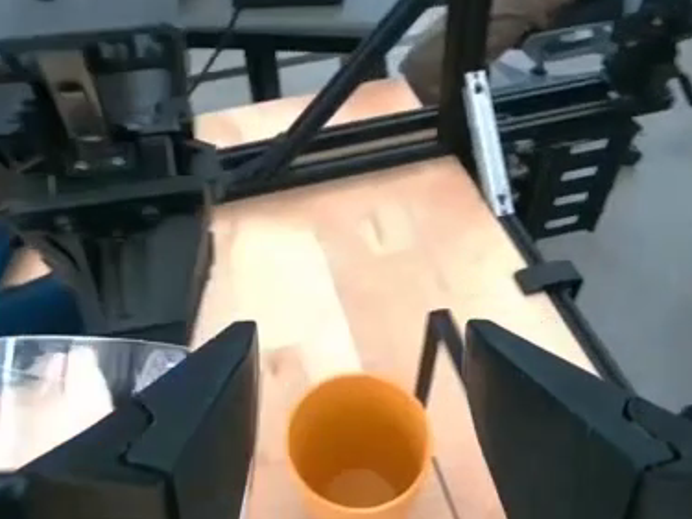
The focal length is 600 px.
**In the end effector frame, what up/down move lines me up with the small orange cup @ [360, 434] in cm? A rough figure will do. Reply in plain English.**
It's 18 centimetres down.

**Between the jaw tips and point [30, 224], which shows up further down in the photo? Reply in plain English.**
In the photo, the jaw tips appear further down.

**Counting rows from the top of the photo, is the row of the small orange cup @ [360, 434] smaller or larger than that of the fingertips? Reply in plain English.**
The row number is larger for the small orange cup @ [360, 434].

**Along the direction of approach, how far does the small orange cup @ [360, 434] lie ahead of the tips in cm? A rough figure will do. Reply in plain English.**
I'd say 21 centimetres.

